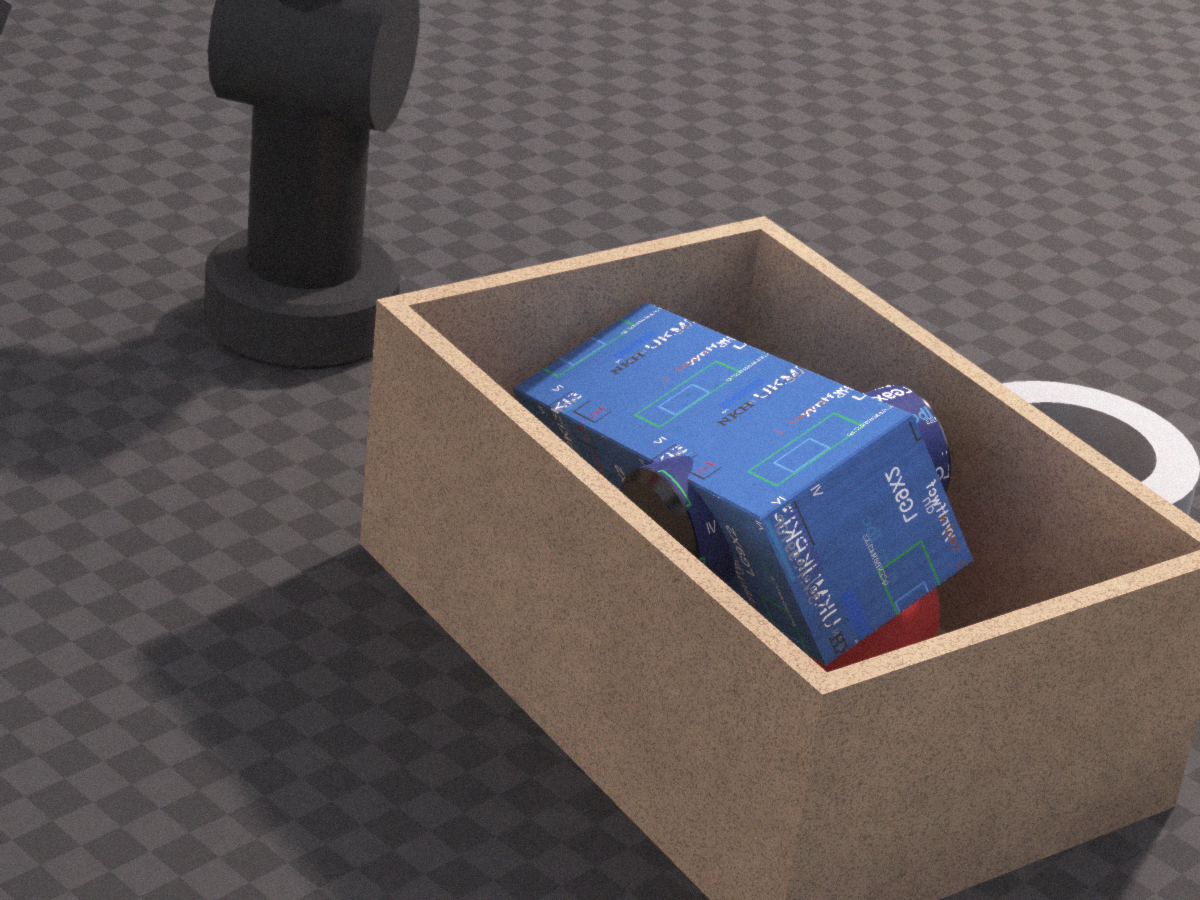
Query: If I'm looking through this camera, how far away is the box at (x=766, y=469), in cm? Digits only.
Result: 102.1
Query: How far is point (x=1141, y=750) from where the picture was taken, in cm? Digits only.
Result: 104.7
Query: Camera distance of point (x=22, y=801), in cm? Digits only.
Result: 101.2
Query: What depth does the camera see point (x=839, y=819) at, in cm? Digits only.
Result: 95.6
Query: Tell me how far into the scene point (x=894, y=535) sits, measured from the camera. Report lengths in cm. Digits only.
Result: 102.3
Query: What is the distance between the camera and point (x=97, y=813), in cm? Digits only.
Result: 101.0
